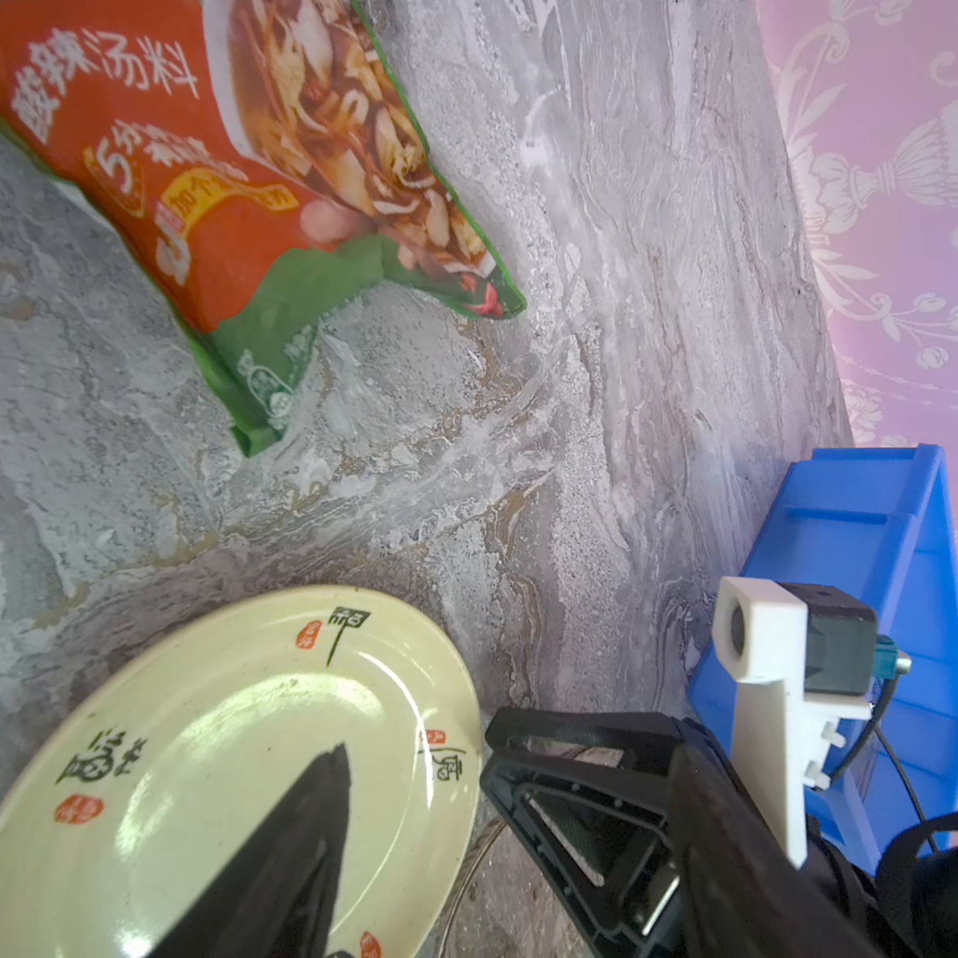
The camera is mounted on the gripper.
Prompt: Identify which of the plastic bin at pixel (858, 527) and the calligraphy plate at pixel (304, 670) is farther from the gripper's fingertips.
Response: The plastic bin

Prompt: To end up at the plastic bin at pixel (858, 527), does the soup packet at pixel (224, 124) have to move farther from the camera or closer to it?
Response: Farther

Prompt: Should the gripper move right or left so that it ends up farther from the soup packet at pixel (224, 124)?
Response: Right

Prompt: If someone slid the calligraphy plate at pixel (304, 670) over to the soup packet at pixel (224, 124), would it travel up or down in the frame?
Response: Up

